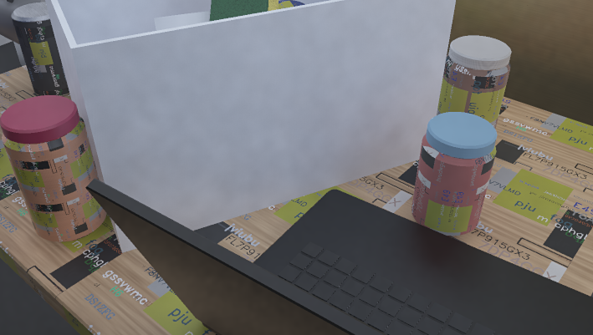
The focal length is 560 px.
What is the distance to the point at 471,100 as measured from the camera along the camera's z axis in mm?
658

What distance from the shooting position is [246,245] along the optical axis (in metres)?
0.57

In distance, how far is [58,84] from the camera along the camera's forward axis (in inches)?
31.71

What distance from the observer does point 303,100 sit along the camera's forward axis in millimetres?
564

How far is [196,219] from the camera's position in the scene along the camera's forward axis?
0.58m

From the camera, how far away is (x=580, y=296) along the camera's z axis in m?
0.50

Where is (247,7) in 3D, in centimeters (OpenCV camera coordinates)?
(-5.1, -16.6, 58.5)

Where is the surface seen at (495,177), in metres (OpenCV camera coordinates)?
(0.236, 0.012, 0.666)

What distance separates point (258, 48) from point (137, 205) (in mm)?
238

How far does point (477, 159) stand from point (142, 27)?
44.3 centimetres

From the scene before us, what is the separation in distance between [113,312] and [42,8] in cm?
47.7

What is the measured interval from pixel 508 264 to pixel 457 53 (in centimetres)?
24.9

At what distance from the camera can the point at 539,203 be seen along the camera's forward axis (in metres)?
0.63

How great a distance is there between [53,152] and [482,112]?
0.47m

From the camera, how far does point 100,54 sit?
447 millimetres

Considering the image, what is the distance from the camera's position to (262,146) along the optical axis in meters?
0.57

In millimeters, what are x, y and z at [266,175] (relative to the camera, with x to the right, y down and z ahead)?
(-32, 8, 595)
